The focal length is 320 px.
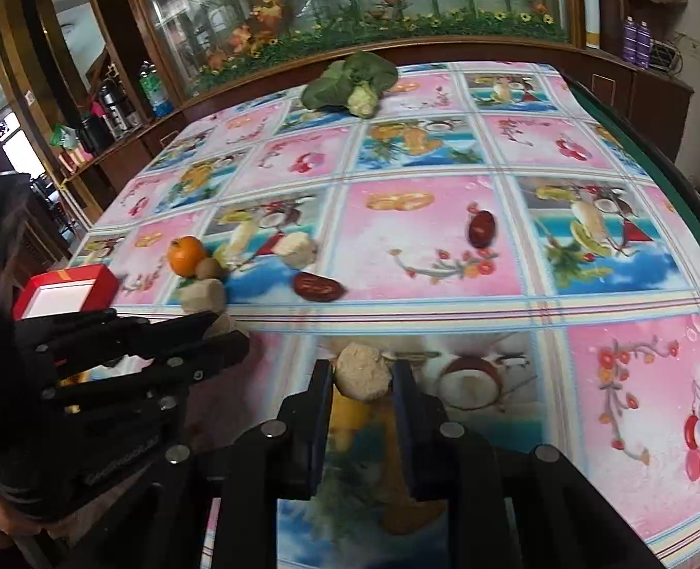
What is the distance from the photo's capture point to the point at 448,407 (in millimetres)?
137

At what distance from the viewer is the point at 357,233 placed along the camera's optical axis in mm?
230

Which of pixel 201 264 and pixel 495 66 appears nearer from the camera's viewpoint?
pixel 201 264

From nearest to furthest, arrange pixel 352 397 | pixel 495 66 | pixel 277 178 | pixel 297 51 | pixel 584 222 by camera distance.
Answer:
pixel 352 397 → pixel 584 222 → pixel 277 178 → pixel 495 66 → pixel 297 51

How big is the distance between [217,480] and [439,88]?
0.51 m

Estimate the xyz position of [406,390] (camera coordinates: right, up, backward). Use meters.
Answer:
(0.018, -0.034, -0.096)

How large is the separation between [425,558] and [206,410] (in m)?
0.14

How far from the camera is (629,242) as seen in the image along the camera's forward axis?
0.17 meters

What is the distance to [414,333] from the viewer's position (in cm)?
16.8

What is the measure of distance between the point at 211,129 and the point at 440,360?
594mm

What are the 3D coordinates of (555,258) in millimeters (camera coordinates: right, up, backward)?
(133, 18, -174)

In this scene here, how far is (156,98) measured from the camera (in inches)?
43.57

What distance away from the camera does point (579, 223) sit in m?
0.19

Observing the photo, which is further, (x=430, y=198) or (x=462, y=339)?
(x=430, y=198)

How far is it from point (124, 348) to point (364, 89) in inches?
15.41

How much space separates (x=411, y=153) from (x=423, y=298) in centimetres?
17.6

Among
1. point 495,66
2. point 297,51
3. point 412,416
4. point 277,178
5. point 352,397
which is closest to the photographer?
point 412,416

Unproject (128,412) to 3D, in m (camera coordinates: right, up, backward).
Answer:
(-0.076, -0.043, -0.083)

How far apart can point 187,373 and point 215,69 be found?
1507mm

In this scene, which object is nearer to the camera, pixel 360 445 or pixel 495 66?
pixel 360 445

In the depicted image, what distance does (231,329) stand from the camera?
18.4 centimetres

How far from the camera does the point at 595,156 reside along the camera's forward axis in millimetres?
236

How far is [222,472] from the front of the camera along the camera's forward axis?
64mm
